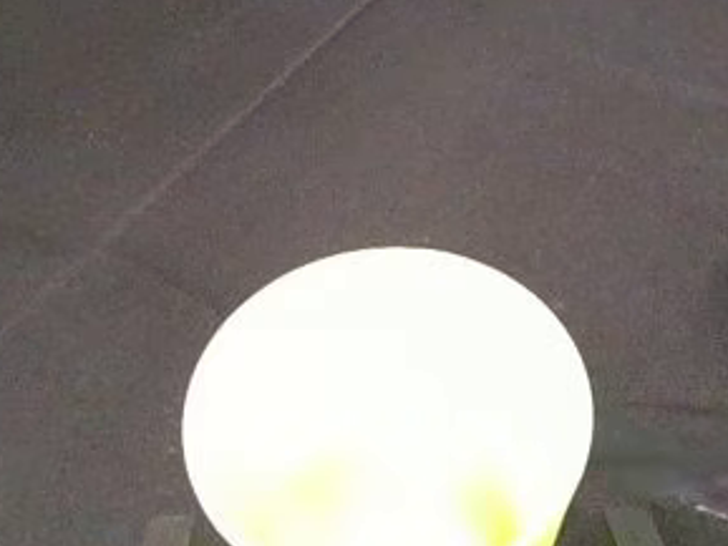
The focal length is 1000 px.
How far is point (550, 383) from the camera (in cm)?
15.9
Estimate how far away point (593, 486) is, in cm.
22.8
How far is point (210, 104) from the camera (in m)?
0.344
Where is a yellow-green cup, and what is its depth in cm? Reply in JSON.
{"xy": [389, 411], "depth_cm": 18.7}
